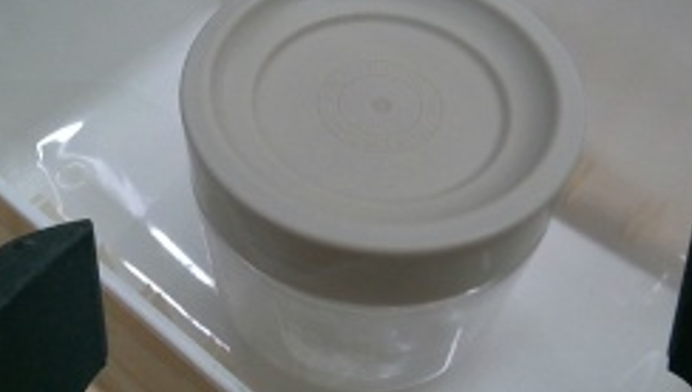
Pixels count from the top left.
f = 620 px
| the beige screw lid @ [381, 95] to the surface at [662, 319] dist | 0.126 meters |
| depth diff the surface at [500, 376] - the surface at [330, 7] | 0.041 meters |
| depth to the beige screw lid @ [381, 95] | 0.127 meters |
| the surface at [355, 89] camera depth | 0.127 meters |
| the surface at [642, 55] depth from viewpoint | 0.174 meters |
